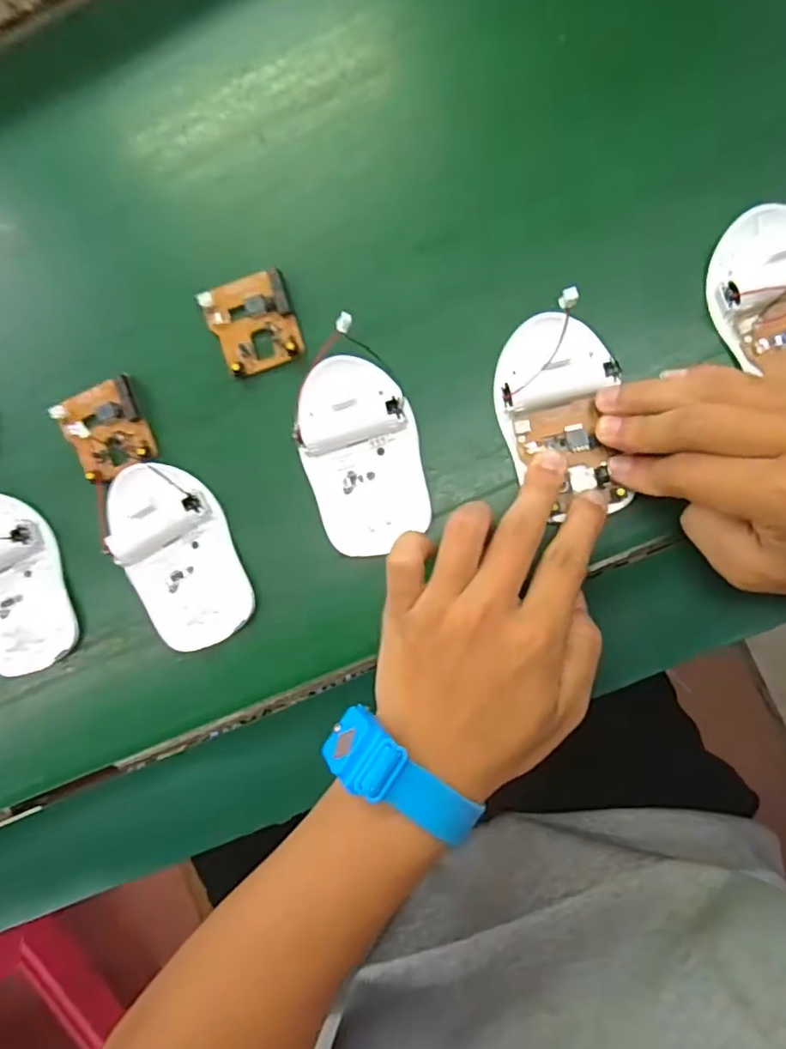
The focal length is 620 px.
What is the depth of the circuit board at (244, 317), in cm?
32.2
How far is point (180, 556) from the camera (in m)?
0.31
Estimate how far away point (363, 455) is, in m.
0.30
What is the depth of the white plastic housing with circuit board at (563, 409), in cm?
29.3
